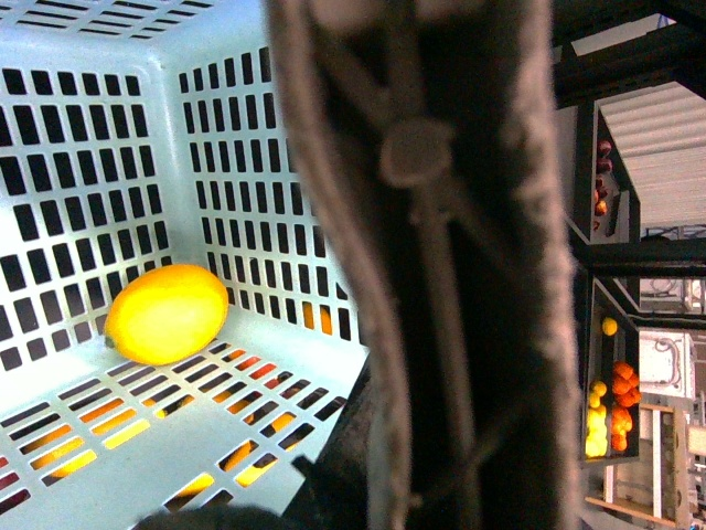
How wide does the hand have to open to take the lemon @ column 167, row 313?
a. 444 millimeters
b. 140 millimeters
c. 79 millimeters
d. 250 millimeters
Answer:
c. 79 millimeters
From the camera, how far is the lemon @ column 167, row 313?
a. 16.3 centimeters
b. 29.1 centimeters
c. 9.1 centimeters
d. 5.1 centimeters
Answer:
b. 29.1 centimeters
